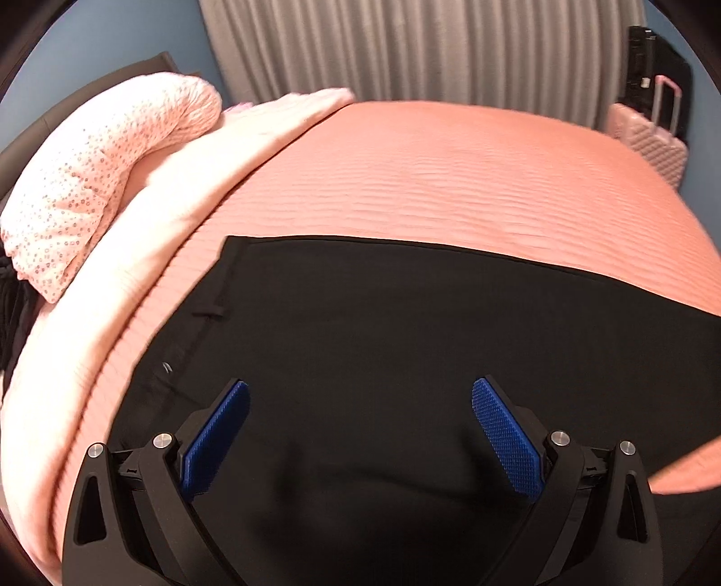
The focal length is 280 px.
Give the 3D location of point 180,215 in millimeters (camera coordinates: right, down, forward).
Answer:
(-318, -160, 405)

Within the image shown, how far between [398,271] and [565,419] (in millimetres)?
206

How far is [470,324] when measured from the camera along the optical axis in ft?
0.766

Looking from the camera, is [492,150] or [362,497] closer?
[362,497]

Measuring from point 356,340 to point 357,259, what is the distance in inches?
3.97

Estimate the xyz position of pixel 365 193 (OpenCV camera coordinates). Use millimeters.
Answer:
(3, -167, 400)

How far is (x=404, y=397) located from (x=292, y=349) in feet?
0.340

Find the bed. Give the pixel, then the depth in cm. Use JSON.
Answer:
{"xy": [450, 171], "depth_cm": 42.6}

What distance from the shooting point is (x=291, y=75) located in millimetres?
1342

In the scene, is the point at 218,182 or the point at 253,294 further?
the point at 218,182

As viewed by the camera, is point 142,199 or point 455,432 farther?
point 142,199

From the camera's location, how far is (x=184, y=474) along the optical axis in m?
0.061

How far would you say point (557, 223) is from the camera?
314mm

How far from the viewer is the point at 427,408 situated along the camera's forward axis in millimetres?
193

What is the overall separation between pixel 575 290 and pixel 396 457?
0.241 m

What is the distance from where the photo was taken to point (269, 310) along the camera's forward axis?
0.272 meters

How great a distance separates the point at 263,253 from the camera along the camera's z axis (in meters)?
0.335

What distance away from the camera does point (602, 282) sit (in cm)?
24.0
